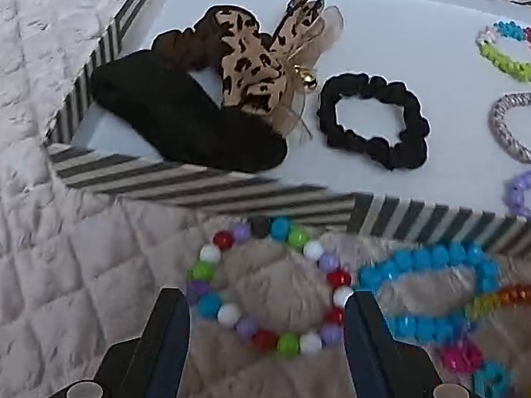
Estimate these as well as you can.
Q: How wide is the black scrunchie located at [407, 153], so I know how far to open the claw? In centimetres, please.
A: Somewhere near 6.1 centimeters.
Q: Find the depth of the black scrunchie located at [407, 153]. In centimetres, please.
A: I'd estimate 24.2 centimeters.
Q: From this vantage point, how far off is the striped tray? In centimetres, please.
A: Roughly 21.3 centimeters.
